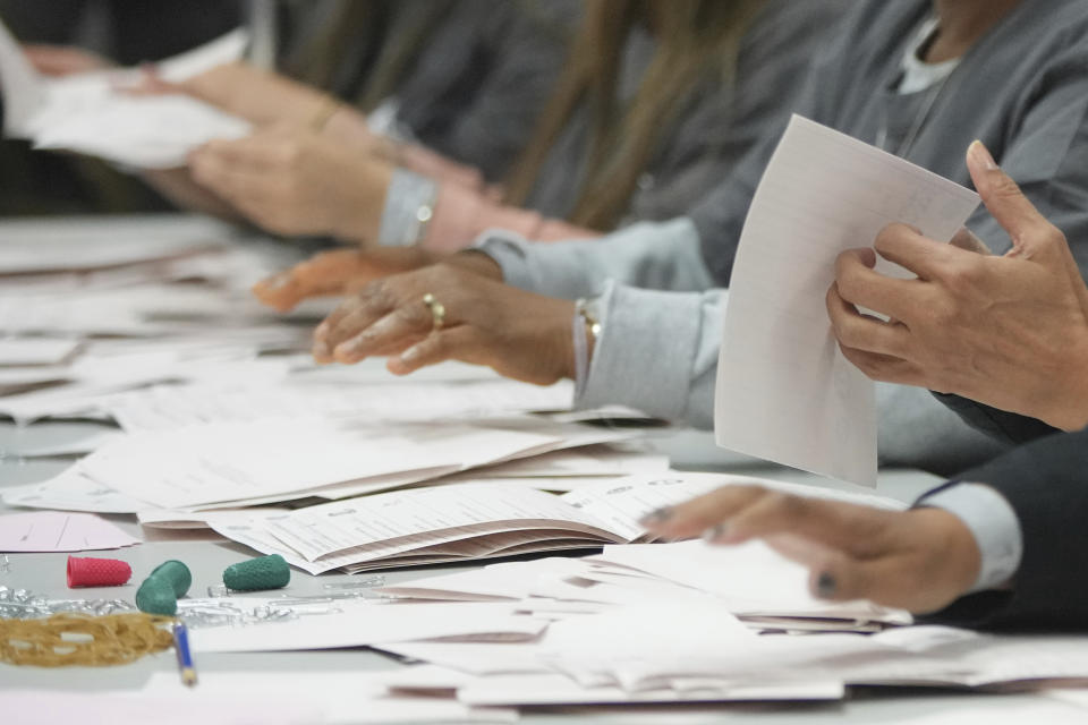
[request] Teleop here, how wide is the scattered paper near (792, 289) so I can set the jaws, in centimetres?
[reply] Something like 12.3 cm.
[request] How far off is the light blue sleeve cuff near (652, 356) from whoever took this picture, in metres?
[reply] That's 1.398 m.
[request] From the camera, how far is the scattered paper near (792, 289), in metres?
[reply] Estimated at 1.155 m.
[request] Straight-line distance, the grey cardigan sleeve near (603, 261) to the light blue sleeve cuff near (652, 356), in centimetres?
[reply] They're about 33.9 cm apart.
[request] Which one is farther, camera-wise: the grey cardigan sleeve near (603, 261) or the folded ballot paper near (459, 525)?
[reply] My answer is the grey cardigan sleeve.
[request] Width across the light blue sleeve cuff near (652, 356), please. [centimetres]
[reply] That'd be about 10.8 cm.
